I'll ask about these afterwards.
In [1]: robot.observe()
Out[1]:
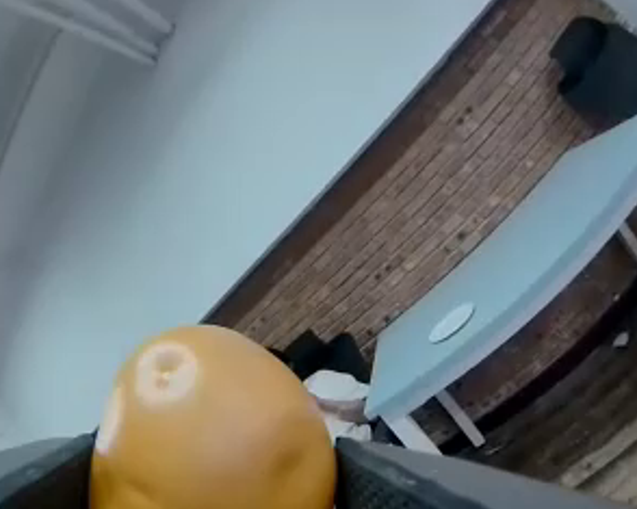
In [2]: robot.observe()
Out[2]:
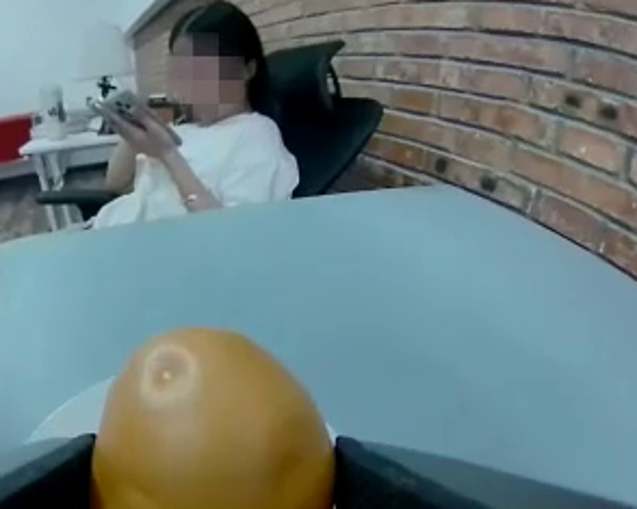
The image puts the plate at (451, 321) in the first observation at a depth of 3.2 ft.
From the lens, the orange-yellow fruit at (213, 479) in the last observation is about 0.2 ft away.
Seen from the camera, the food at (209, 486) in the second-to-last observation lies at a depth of 0.2 ft.
